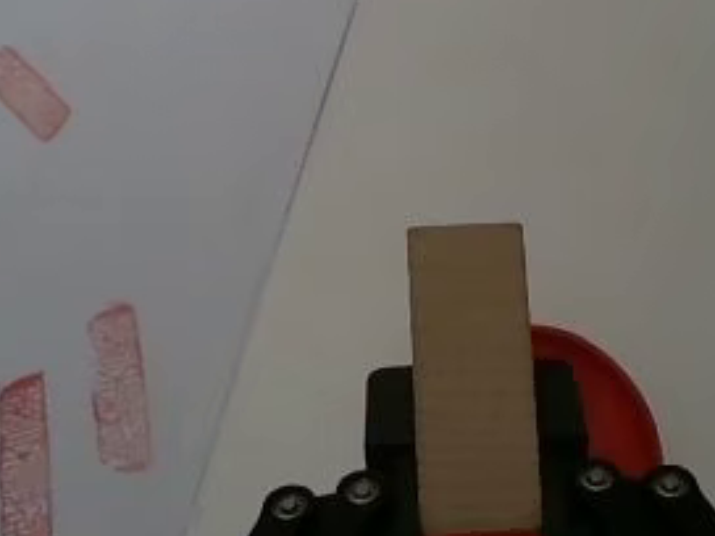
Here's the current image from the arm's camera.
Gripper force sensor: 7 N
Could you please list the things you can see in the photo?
Tan block, black gripper, red rounded object, paper with red marks

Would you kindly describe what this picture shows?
A black gripper holds a tan block in front of a rounded red object, beside a sheet of paper with red rectangular marks on it.

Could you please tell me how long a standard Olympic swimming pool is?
50 metres

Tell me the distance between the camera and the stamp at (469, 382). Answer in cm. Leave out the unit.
16.0

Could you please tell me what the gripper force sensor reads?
The gripper force sensor reads 7 N.

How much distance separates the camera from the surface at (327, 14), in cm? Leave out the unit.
30.0

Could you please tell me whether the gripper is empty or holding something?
The gripper is holding a tan rectangular block.

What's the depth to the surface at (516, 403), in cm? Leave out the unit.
15.9

